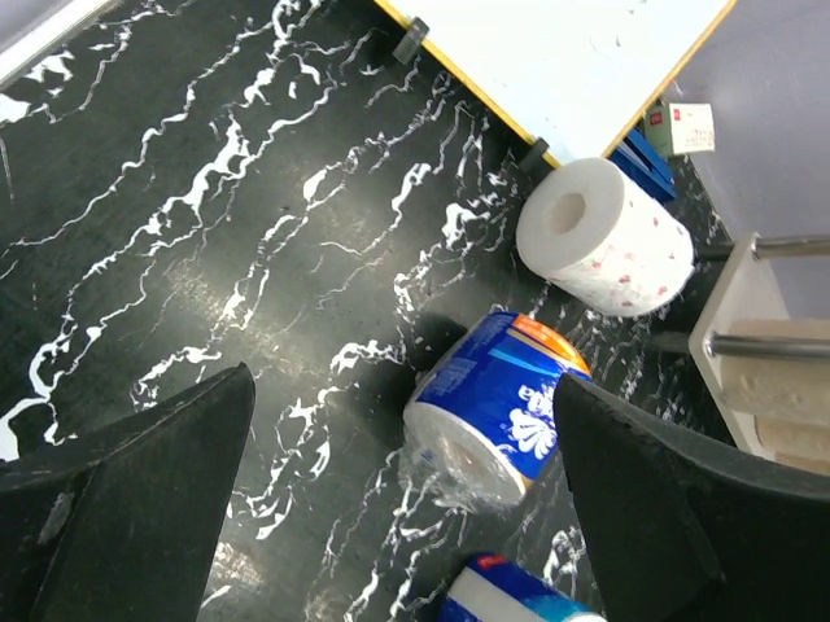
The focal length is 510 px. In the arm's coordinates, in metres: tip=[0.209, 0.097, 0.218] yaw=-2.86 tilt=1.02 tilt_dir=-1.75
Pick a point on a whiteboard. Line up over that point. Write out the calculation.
Whiteboard: at (568, 70)
Spot straight below the gripper: (207, 342)
Offset right in the image ≈ 0.266 m
Offset up in the image ≈ 0.221 m
Image right, in the arm's axes = (cos(yaw), sin(yaw)) = (cos(-2.86), sin(-2.86)) = (-0.961, -0.278)
Image up, in the arm's axes = (-sin(yaw), cos(yaw)) = (0.278, -0.961)
Move = offset right × image right + offset up × image up = 0.266 × (-0.961, -0.278) + 0.221 × (0.278, -0.961) = (-0.194, -0.286) m
Target = tip + move = (0.209, 0.097) + (-0.194, -0.286) = (0.015, -0.189) m
Distance to move = √((-0.194)² + (-0.286)²) = 0.346 m
Lined up to begin with (within 0.02 m)? 0.346 ≥ 0.02, so no
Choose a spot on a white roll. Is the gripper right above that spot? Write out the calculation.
White roll: at (594, 236)
Spot straight below the gripper: (207, 342)
Offset right in the image ≈ 0.267 m
Offset up in the image ≈ 0.081 m
Image right, in the arm's axes = (cos(yaw), sin(yaw)) = (cos(-2.86), sin(-2.86)) = (-0.961, -0.278)
Image up, in the arm's axes = (-sin(yaw), cos(yaw)) = (0.278, -0.961)
Move = offset right × image right + offset up × image up = 0.267 × (-0.961, -0.278) + 0.081 × (0.278, -0.961) = (-0.234, -0.152) m
Target = tip + move = (0.209, 0.097) + (-0.234, -0.152) = (-0.025, -0.055) m
Distance to move = √((-0.234)² + (-0.152)²) = 0.279 m
Lined up (within 0.02 m)? 0.279 ≥ 0.02, so no
